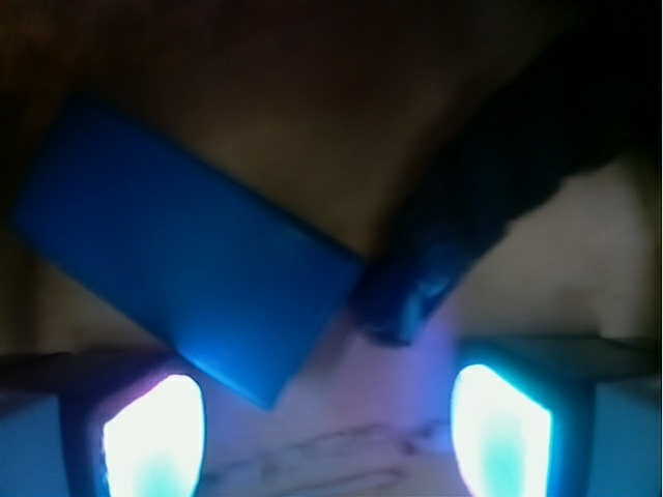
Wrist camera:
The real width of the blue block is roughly 3.7 centimetres.
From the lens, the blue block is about 7.1 centimetres away.
